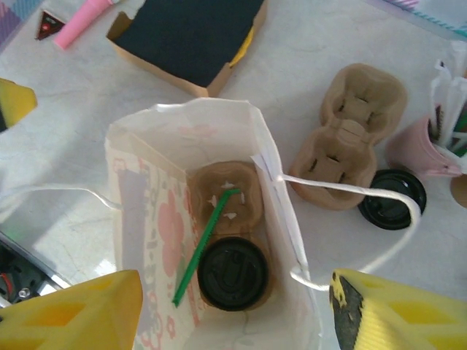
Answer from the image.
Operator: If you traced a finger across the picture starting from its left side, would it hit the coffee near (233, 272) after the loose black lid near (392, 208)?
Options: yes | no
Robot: no
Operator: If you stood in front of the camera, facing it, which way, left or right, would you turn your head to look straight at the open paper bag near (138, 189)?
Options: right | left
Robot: right
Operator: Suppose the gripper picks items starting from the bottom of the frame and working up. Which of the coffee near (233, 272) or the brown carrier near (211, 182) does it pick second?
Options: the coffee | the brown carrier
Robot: the brown carrier
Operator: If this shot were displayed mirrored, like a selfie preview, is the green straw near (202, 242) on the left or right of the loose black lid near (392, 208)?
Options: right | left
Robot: right
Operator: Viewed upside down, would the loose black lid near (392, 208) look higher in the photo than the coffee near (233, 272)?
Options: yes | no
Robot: no
